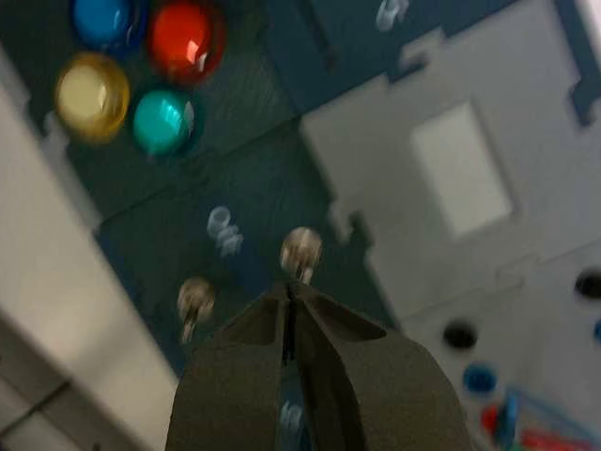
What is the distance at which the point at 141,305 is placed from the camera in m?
0.17

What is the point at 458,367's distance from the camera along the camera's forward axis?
17.7 centimetres

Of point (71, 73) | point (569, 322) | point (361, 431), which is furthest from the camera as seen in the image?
point (569, 322)

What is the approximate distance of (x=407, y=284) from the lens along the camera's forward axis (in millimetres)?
171

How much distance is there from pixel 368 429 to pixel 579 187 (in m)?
0.14

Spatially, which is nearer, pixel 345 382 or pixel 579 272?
pixel 345 382

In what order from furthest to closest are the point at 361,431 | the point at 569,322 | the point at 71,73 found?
the point at 569,322 → the point at 71,73 → the point at 361,431

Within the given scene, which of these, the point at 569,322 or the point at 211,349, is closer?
the point at 211,349

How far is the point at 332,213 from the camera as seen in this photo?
16.6 centimetres

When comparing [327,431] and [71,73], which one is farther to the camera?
[71,73]

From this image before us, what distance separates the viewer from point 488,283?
17.0 centimetres

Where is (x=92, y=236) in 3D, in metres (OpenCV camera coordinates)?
(-0.093, 0.005, 0.169)

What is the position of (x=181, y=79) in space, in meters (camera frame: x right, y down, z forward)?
(-0.047, -0.058, 0.155)

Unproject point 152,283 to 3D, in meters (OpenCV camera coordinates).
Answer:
(-0.066, 0.026, 0.172)

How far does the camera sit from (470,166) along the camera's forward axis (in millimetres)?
162

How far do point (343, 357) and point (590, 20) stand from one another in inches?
6.08

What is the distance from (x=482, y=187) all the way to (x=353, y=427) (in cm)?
12.1

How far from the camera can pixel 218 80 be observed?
15.6cm

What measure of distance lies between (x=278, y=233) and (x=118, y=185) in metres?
0.07

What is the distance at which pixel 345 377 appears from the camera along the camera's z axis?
75mm

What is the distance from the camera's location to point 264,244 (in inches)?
6.63

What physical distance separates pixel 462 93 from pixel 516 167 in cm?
3.6

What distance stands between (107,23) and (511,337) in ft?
0.68
